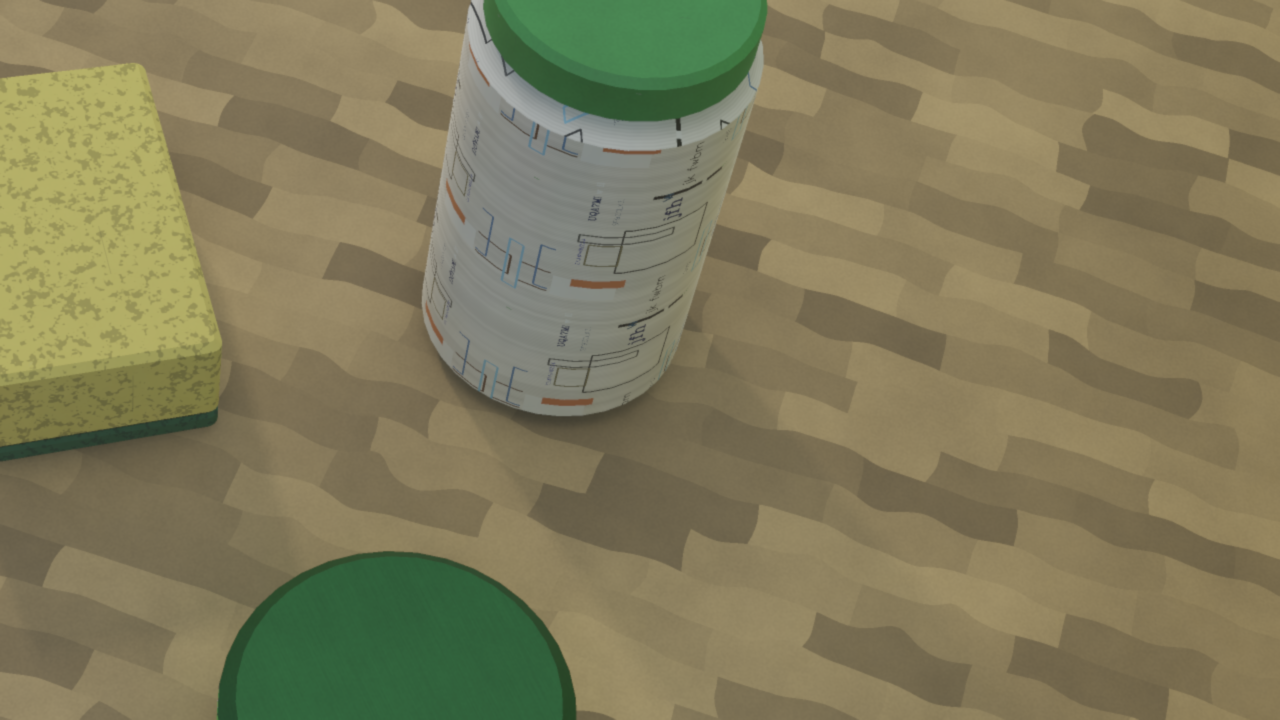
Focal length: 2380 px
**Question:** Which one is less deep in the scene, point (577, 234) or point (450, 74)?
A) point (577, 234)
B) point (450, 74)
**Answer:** A

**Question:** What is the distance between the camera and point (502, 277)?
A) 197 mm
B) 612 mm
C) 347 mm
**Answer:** B

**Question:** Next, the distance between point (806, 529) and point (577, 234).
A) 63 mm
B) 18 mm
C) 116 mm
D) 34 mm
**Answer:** C

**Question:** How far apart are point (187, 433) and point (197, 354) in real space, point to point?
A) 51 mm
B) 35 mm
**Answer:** B

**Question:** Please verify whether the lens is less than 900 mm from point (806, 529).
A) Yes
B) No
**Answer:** A

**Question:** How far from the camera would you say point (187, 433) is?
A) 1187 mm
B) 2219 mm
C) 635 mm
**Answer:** C

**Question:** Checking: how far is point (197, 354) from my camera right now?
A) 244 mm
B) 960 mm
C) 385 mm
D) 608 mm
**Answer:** D

